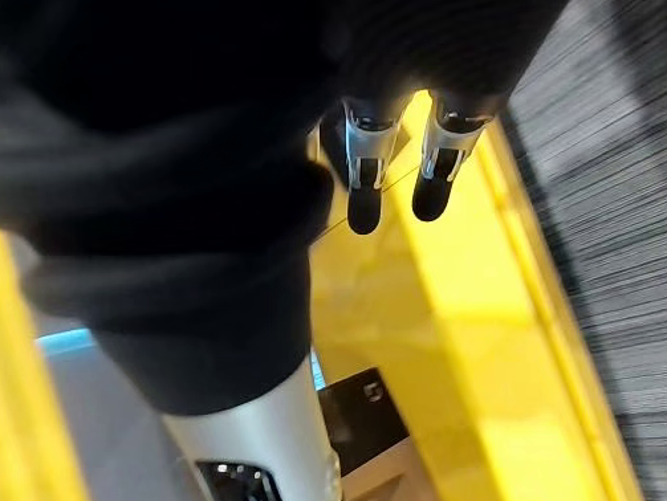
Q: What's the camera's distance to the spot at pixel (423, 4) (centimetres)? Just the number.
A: 7.2
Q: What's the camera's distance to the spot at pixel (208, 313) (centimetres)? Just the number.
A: 6.2
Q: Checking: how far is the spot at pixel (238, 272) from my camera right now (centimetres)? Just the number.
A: 6.1
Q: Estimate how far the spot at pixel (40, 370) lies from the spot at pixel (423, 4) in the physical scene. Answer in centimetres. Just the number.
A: 25.4
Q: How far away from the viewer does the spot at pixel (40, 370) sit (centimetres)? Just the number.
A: 21.7
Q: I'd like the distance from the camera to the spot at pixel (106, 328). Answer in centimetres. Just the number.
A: 6.3
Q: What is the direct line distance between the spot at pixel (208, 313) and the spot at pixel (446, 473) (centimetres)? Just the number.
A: 56.8
